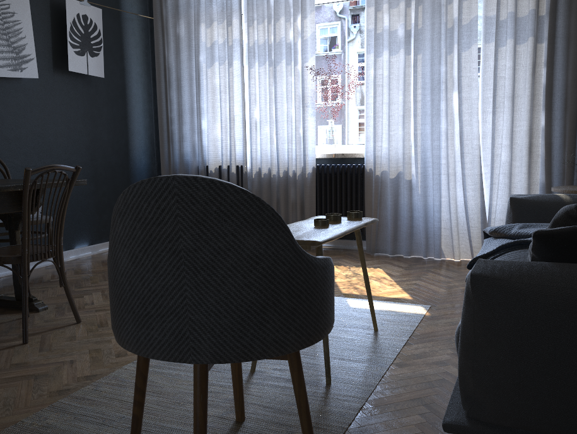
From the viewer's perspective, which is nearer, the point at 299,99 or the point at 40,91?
the point at 40,91

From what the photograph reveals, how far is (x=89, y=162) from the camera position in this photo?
485 cm

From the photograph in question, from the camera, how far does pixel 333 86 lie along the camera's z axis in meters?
5.07

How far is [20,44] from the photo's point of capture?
407cm

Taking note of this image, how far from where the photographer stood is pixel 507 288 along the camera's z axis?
3.90ft

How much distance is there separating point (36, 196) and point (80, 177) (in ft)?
5.95

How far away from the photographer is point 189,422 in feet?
5.81

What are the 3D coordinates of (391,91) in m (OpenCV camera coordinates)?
(0.81, -0.98, 4.44)

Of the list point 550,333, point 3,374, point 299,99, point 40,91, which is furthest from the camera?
point 299,99

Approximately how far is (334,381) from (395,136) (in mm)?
2789

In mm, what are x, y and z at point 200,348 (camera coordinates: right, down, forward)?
(-211, 313, 1326)

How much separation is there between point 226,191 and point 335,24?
13.6 feet

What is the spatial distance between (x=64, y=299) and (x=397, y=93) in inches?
113

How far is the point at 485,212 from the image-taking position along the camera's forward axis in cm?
427

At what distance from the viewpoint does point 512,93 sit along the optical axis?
13.5 feet

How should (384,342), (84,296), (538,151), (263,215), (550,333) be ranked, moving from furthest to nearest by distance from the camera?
(538,151) > (84,296) > (384,342) > (263,215) > (550,333)

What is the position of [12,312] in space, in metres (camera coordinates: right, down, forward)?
(-1.54, 0.53, 3.09)

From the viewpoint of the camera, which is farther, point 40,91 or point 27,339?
point 40,91

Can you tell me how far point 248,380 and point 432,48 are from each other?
10.3 ft

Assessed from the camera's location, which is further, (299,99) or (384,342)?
(299,99)

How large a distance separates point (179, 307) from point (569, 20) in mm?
3771

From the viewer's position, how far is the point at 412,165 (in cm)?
447

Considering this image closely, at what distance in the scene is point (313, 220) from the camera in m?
2.53
